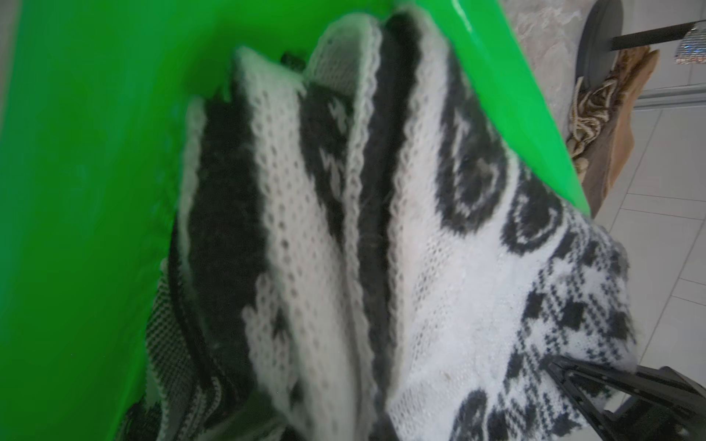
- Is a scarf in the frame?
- Yes.
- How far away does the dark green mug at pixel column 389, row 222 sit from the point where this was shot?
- Not in frame.
